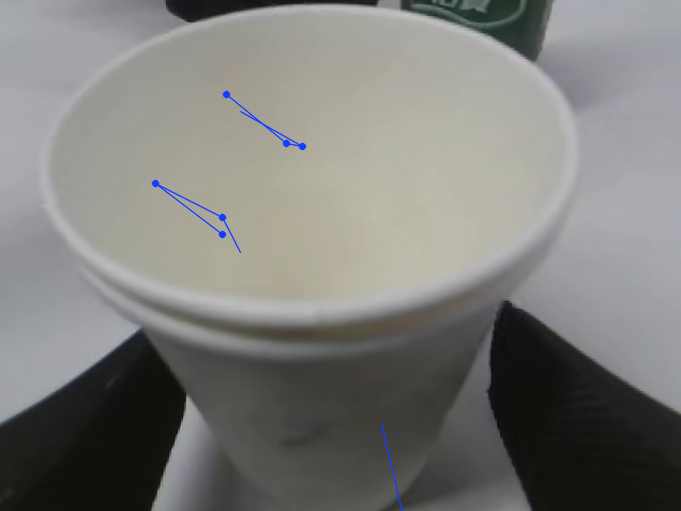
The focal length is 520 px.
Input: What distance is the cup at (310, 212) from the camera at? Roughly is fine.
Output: 13 centimetres.
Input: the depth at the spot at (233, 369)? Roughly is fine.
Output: 7 centimetres.
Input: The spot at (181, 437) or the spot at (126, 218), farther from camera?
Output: The spot at (181, 437).
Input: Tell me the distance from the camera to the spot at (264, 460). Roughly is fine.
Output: 10 centimetres.
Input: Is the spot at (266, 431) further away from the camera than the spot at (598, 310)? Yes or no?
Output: No.
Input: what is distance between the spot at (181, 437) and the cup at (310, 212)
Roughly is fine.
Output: 7 centimetres.
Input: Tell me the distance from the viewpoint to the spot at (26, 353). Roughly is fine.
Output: 15 centimetres.
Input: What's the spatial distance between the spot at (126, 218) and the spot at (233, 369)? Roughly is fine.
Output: 4 centimetres.
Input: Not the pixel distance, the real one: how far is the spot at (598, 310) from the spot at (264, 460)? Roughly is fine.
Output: 11 centimetres.
